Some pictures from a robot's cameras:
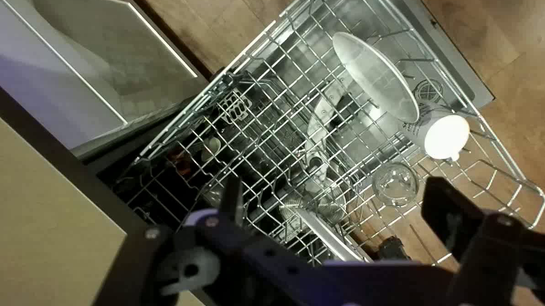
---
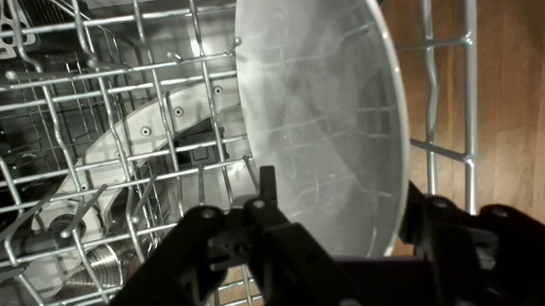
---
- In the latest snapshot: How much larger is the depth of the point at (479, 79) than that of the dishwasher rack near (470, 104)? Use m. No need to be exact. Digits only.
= 0.81
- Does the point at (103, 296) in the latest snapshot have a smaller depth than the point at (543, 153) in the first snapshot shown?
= yes
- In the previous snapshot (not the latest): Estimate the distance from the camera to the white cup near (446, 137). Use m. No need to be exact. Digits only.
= 0.56
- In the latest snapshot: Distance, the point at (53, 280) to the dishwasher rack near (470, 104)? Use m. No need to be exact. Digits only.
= 0.37
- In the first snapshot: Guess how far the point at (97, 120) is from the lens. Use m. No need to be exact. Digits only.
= 0.59
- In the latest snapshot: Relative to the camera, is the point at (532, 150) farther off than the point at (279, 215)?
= yes
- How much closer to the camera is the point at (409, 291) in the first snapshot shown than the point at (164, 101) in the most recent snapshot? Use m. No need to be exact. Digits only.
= 0.21
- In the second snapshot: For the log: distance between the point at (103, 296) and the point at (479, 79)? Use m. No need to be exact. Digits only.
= 1.07
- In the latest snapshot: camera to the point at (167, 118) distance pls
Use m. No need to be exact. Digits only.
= 0.30
